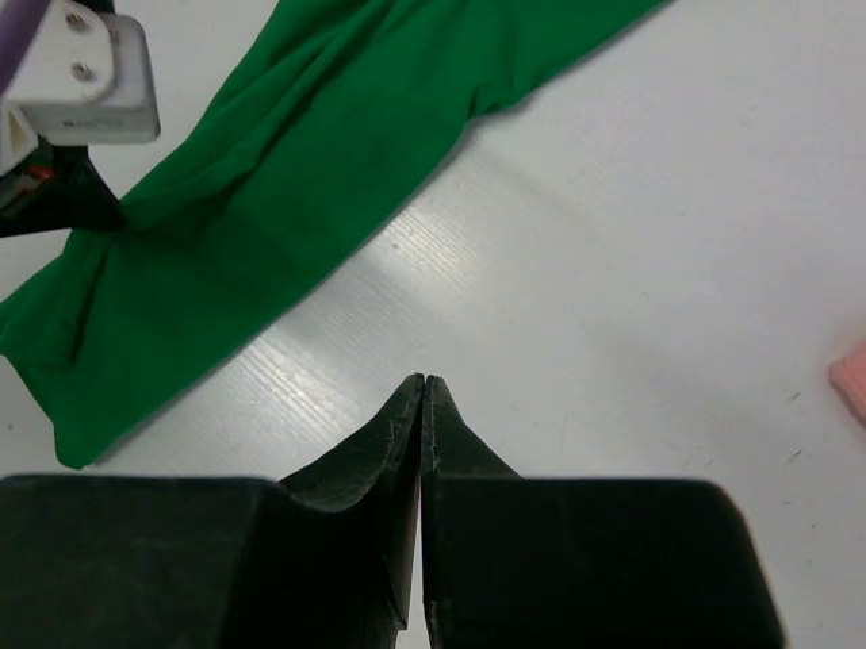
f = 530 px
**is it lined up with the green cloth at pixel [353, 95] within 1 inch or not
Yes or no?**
no

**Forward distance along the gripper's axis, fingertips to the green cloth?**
about 10.3 inches

